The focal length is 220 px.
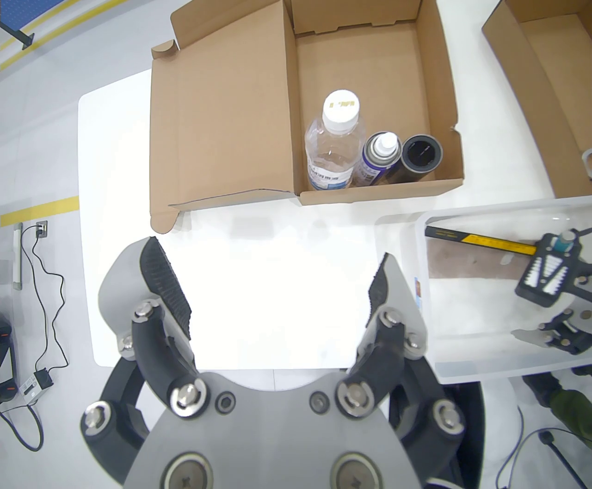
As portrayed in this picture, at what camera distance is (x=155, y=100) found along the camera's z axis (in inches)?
15.84

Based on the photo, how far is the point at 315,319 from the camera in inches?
14.32

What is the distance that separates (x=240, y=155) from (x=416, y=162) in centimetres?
24.8

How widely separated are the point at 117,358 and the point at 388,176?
0.610m

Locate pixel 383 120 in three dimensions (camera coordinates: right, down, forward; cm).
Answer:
(16.5, -20.2, 34.4)

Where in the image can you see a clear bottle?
(333, 143)

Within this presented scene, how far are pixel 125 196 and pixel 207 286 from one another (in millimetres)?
251

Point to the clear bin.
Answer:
(485, 213)

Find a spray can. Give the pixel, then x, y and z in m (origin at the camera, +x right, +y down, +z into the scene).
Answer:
(379, 157), at (0.115, -0.104, 0.252)

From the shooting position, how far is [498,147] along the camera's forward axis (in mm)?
316

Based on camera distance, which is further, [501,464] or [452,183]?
[501,464]

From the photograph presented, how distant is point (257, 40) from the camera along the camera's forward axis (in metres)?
0.327

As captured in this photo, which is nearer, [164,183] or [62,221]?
[164,183]

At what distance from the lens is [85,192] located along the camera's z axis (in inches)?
17.77

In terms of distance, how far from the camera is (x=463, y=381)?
308 mm

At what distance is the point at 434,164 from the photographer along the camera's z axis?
267 mm

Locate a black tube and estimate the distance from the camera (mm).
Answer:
(418, 157), 285 mm

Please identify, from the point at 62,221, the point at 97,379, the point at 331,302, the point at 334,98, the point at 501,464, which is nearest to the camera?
the point at 334,98

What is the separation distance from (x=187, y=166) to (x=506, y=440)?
3.938 feet

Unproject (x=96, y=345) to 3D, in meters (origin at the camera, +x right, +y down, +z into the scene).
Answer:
(-0.388, 0.207, 0.446)

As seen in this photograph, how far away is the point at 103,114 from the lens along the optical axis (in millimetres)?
445
